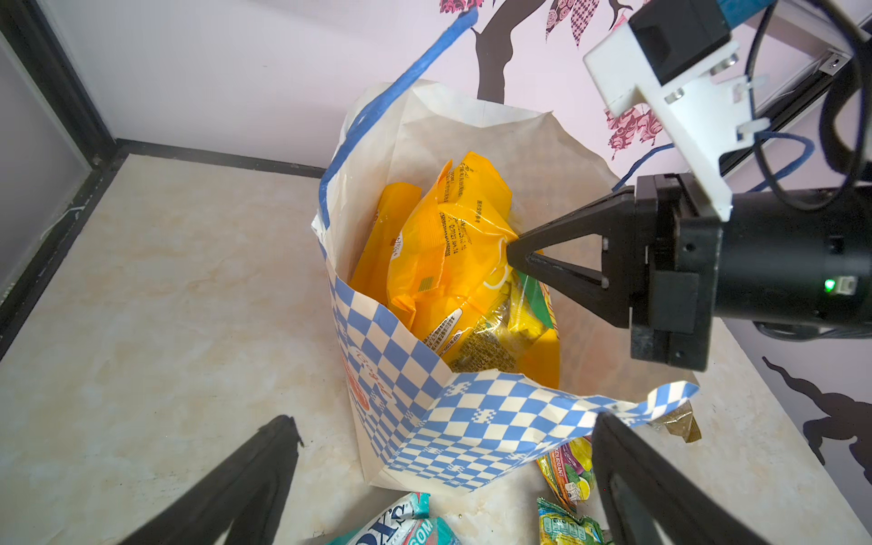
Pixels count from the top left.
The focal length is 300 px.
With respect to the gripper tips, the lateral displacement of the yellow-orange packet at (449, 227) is eight millimetres to the right.
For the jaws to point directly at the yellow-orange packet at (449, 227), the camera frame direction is up.
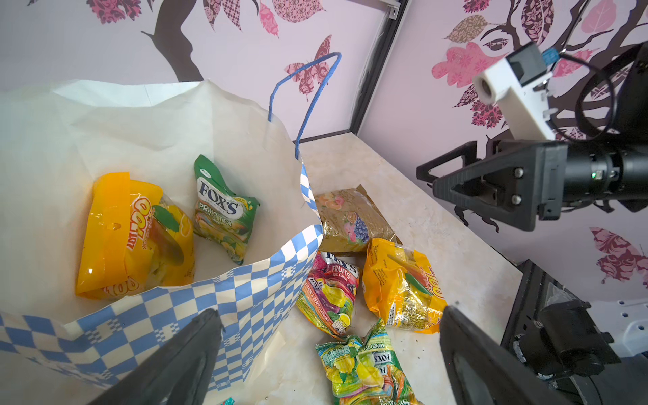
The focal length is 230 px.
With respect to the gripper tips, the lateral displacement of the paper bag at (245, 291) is fifty-seven millimetres to the left.
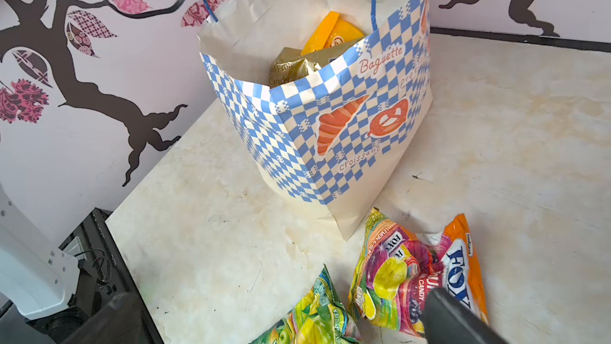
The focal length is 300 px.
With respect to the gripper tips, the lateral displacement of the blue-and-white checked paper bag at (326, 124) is forty-nine millimetres to the right.
